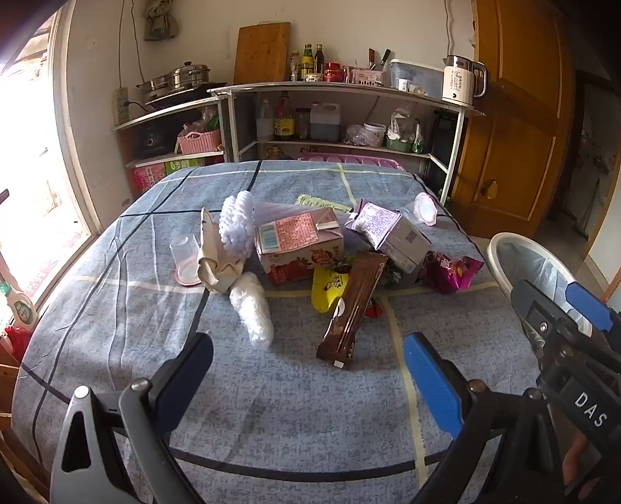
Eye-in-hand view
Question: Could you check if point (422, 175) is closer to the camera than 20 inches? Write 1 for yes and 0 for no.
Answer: 0

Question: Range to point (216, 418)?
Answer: 5.0 inches

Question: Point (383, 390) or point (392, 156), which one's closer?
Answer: Point (383, 390)

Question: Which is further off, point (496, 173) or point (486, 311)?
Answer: Point (496, 173)

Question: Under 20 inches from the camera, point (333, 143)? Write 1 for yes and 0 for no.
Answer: 0

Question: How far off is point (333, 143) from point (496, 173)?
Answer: 36.6 inches

